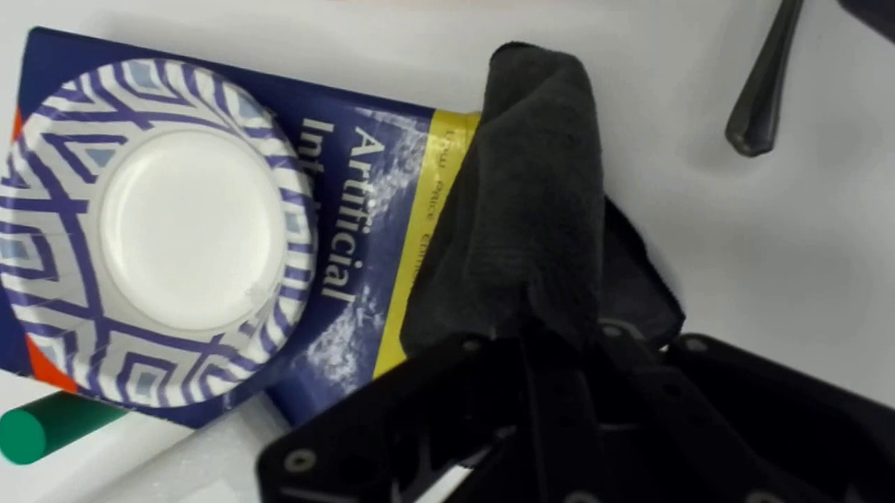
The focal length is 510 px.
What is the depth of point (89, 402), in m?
0.286
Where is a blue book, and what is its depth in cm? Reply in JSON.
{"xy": [363, 209], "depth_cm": 24.0}
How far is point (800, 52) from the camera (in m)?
0.245
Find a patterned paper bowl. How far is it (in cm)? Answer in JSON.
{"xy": [189, 230], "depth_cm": 25.4}
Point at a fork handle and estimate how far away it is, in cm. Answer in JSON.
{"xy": [765, 84], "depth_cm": 24.7}
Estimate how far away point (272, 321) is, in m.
0.213
